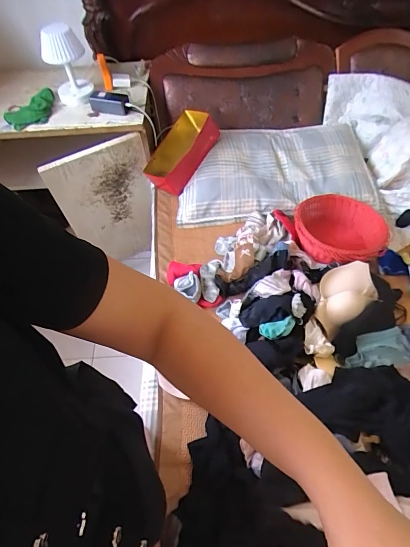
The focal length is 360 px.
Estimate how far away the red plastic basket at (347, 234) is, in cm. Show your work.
Opposite edges: (294, 228), (388, 228)
True span ≈ 29.9 cm
Apparent span = 388 - 294 = 94 px
Depth = focal length · true span / apparent span = 360 · 29.9 / 94 = 114.5 cm
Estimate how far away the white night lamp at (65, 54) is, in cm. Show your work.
Opposite edges: (50, 24), (85, 103)
True span ≈ 29.5 cm
Apparent span = √((85 - 50)² + (103 - 24)²) = 86 px
Depth = focal length · true span / apparent span = 360 · 29.5 / 86 = 123.5 cm
